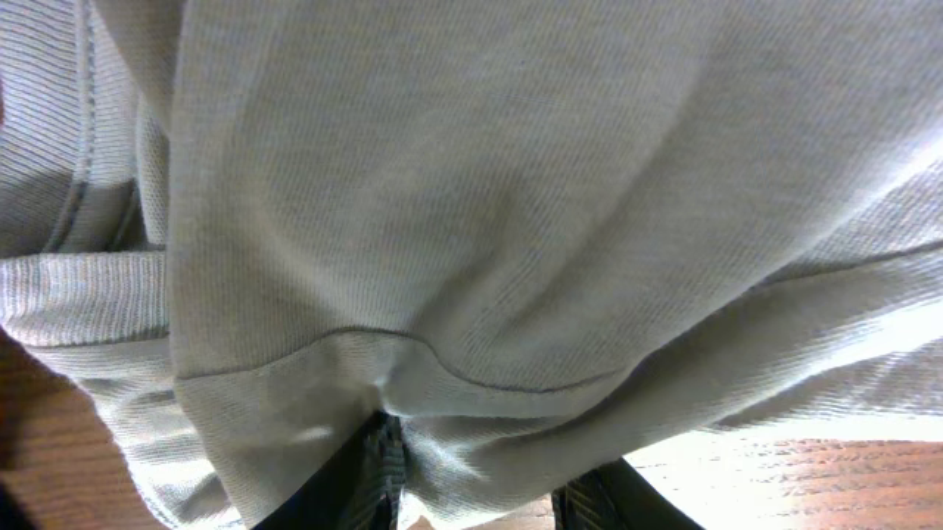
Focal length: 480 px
With respect to the fingers, the cream garment at (554, 223) is located on the right.
The cream garment at (554, 223) sits 62 mm from the camera.
